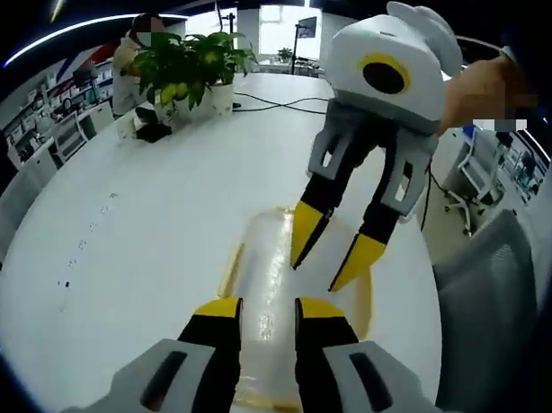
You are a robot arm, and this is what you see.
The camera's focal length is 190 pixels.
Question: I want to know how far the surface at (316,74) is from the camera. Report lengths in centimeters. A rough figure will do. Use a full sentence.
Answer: From the viewpoint of this photo, the surface at (316,74) is 266 centimeters away.

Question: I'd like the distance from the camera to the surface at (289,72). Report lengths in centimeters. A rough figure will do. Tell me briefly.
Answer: The surface at (289,72) is at a depth of 270 centimeters.

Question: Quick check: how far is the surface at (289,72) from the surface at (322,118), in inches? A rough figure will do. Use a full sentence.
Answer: In the real scene, the surface at (289,72) and the surface at (322,118) are separated by 116 inches, point to point.

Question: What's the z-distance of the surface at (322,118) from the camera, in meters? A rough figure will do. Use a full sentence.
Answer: The surface at (322,118) appears at a camera distance of 0.57 meters.

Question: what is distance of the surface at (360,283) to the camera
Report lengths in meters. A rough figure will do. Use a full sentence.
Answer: The surface at (360,283) lies at roughly 0.21 meters from the camera.

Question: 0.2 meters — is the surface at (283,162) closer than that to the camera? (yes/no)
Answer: No

